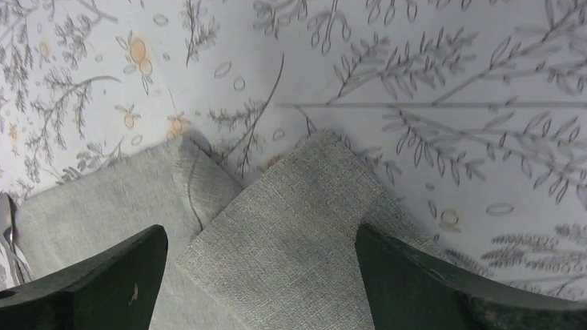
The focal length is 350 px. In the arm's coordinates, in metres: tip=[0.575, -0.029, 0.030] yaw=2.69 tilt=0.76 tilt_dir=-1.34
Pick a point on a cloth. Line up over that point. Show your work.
Cloth: at (271, 259)
Going straight down, the gripper lands at: (282, 216)
Error right in the image ~ -0.005 m
Error up in the image ~ -0.024 m
Image right, in the arm's axes = (cos(yaw), sin(yaw)) = (cos(2.69), sin(2.69)) = (-0.900, 0.436)
Image up, in the arm's axes = (-sin(yaw), cos(yaw)) = (-0.436, -0.900)
Move = error right * image right + error up * image up = -0.005 * (-0.900, 0.436) + (-0.024) * (-0.436, -0.900) = (0.015, 0.019) m
Goal = tip + move = (0.575, -0.029) + (0.015, 0.019) = (0.590, -0.010) m
Distance to move = sqrt(0.015**2 + 0.019**2) = 0.024 m
Lined up before moving (within 0.02 m)? 0.024 >= 0.02, so no
